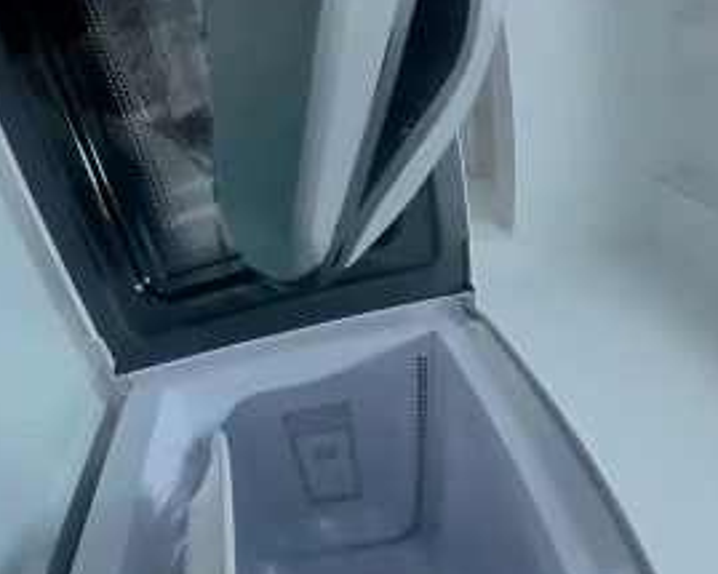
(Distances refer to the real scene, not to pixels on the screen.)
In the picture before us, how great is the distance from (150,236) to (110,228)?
25mm

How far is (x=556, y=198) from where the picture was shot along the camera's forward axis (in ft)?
8.184

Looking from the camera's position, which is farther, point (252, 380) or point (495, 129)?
point (495, 129)

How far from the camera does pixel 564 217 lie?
100.19 inches

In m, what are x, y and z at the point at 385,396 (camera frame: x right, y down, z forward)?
(0.021, 0.075, 0.282)

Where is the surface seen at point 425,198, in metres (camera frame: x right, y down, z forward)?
(0.037, -0.049, 0.244)

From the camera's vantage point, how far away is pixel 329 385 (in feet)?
0.878

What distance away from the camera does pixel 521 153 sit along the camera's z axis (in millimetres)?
2368

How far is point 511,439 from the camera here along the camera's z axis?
17.9 cm

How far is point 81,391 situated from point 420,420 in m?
0.237

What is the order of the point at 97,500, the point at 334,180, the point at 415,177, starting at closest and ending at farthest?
the point at 334,180 < the point at 415,177 < the point at 97,500

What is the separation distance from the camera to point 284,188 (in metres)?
0.080

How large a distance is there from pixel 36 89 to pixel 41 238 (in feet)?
0.291

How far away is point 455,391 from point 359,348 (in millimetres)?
63

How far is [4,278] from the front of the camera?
0.561ft

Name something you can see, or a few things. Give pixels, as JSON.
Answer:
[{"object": "plate", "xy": [212, 532]}]

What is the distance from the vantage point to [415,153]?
11.2 centimetres

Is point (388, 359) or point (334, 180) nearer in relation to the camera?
point (334, 180)
